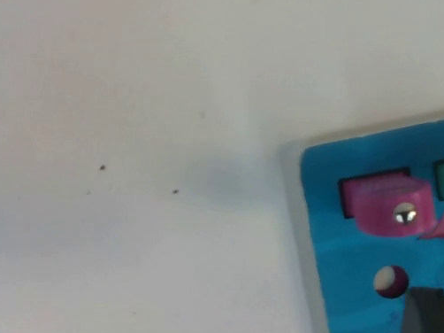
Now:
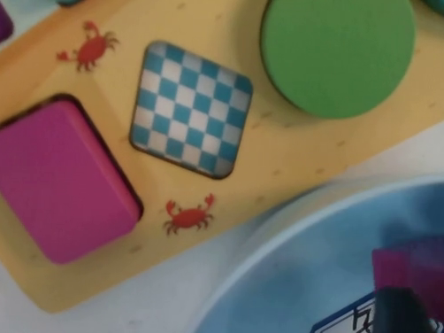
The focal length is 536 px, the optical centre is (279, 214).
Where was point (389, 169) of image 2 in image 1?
out of view
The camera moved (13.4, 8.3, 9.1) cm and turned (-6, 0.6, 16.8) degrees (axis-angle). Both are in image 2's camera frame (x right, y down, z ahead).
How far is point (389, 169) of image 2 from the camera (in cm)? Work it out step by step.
In image 1: out of view, so can't triangulate
Estimated depth ≈ 14.9 cm
